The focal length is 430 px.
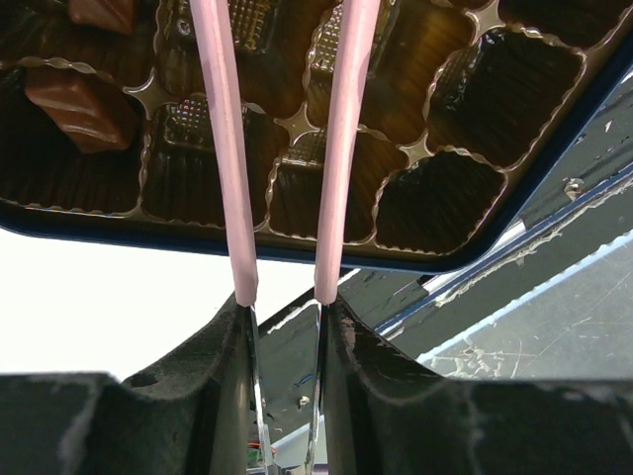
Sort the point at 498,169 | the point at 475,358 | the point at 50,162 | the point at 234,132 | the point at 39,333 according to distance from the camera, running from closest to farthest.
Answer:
the point at 234,132
the point at 50,162
the point at 498,169
the point at 39,333
the point at 475,358

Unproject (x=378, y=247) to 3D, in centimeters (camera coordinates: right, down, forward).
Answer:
(2.4, 0.4, 17.0)

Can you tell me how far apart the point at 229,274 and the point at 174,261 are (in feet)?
0.103

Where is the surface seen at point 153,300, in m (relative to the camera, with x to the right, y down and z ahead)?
(-0.091, 0.035, 0.233)

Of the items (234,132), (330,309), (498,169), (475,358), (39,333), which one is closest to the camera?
(234,132)

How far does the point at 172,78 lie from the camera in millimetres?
123

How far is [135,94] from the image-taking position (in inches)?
4.41

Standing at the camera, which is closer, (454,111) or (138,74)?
(138,74)

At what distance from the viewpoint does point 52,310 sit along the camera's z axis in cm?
22.2

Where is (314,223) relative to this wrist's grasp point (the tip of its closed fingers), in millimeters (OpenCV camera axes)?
(9, -25, 16)

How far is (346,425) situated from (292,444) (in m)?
0.345

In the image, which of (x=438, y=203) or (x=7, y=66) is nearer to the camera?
(x=7, y=66)

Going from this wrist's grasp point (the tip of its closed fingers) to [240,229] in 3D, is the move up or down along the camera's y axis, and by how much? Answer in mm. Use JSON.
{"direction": "up", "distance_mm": 21}

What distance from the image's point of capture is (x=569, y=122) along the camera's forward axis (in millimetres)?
148

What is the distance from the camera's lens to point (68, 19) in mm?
125

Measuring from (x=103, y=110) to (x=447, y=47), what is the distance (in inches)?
4.39

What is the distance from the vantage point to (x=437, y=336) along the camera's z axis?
31.3cm

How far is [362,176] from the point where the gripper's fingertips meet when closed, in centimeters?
5.8

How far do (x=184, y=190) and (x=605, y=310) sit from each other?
0.337m

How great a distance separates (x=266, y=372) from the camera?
29.8cm

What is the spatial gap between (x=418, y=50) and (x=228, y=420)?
0.131 meters

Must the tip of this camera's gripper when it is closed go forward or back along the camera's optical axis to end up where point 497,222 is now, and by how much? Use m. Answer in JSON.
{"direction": "forward", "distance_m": 0.023}

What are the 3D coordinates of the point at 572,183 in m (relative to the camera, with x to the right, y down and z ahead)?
(0.142, -0.030, 0.244)

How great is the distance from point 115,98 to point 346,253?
0.099 meters

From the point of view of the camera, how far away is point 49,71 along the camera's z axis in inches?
4.83

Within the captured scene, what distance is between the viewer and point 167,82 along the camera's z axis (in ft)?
0.390

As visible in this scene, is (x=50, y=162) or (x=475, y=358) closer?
(x=50, y=162)
